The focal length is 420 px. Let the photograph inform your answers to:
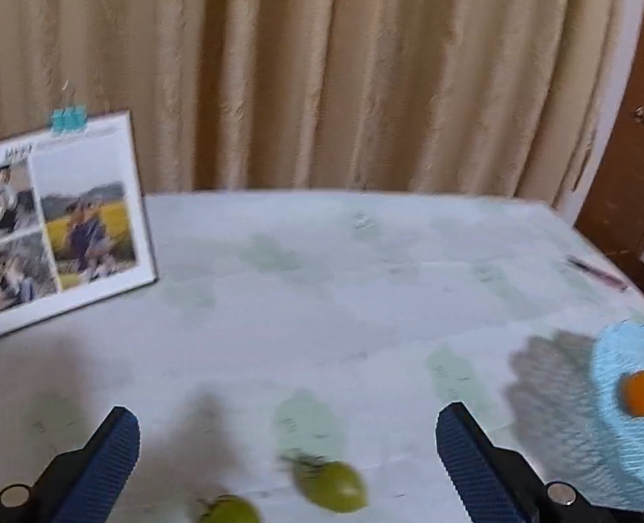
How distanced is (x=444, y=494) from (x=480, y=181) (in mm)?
998

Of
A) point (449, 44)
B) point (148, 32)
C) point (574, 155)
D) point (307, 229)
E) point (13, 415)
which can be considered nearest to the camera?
point (13, 415)

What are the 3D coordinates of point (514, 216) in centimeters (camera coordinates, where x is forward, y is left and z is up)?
(54.4, -27.5, 6.7)

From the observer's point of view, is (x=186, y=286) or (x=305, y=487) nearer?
(x=305, y=487)

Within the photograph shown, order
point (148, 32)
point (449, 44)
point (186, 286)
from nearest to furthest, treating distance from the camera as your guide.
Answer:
point (186, 286)
point (148, 32)
point (449, 44)

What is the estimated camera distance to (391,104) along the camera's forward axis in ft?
2.836

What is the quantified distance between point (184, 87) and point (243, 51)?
0.124 m

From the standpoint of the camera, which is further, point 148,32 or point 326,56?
point 326,56

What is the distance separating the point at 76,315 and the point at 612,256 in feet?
7.739

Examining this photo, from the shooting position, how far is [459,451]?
0.091m

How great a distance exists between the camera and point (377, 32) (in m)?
0.664

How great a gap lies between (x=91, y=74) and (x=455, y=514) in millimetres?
809

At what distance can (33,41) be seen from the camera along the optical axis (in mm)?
474

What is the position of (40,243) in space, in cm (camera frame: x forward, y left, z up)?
(24.9, 20.3, 1.7)

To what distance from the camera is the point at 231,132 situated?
2.327 ft

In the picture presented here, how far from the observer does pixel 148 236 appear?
307 millimetres

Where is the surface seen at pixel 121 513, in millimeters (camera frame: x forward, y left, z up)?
(167, 103, -131)

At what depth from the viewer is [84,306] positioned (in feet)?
0.934

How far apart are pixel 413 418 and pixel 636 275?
8.598ft

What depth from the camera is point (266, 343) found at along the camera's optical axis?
28.9 centimetres

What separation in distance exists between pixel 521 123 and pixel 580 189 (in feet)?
2.110

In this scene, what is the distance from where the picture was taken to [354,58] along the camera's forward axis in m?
0.695

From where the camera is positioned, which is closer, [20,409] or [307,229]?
[20,409]
